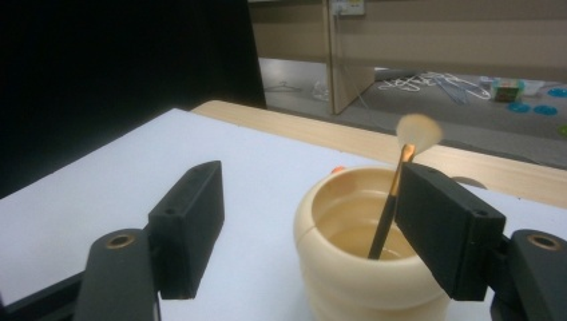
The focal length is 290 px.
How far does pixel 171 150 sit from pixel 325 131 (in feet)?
0.834

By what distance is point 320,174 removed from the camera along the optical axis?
14.50 inches

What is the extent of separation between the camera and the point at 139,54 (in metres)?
1.068

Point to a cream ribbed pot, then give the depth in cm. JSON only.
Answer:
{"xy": [361, 266], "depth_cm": 15.0}

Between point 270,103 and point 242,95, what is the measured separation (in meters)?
0.622

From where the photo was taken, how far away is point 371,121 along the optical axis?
68.80 inches

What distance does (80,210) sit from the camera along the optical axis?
1.244 feet

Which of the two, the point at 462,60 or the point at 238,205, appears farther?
the point at 462,60

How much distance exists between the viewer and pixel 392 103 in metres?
1.877

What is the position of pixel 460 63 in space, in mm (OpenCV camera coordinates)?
(831, -452, 1350)

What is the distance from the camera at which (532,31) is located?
115.3 centimetres

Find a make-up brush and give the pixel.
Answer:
(393,191)

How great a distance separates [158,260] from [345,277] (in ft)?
0.372

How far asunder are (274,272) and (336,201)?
0.096 meters

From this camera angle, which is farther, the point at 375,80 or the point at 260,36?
the point at 375,80

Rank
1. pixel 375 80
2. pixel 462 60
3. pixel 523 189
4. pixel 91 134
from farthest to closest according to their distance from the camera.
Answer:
pixel 375 80, pixel 462 60, pixel 91 134, pixel 523 189

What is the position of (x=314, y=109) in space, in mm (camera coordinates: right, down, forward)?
(218, -350, 1992)

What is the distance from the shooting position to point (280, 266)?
271 mm

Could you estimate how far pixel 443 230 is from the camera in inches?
2.97
